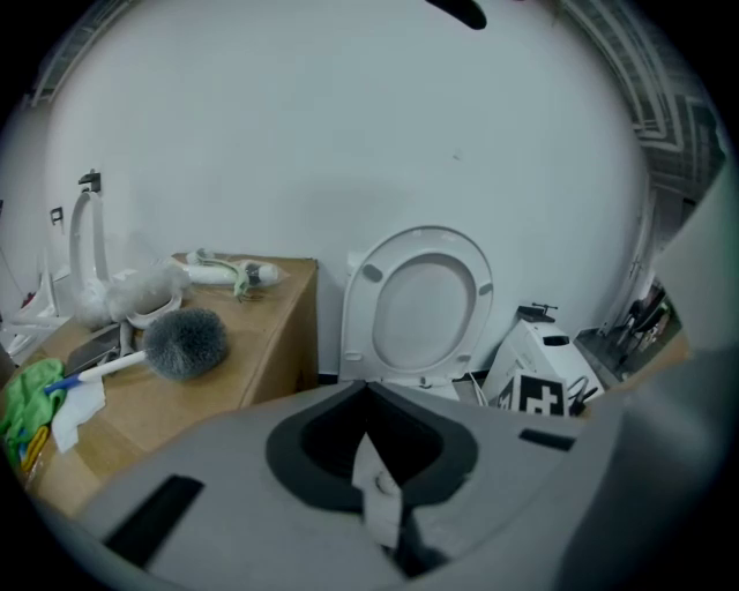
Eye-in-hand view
Question: Checking: how far is point x=423, y=359 from my camera right now?
Answer: 42.8 cm

Question: Depth-wise, point x=497, y=357 or the bare white wall located at x=348, y=140: which comes first?
Answer: the bare white wall located at x=348, y=140

Question: Let me know the depth of point x=394, y=139.
Answer: 38.5 cm

Question: How much farther off is point x=500, y=369 than point x=275, y=307?
Answer: 44.2 cm

Question: depth from camera for point x=313, y=277
Answer: 46.6 cm

Question: Where along the depth axis is point x=360, y=293, counting from the camera?
Answer: 33.1 cm

Question: What distance separates point x=275, y=307 from the bare white wall located at x=348, y=140?
Answer: 46.7 cm

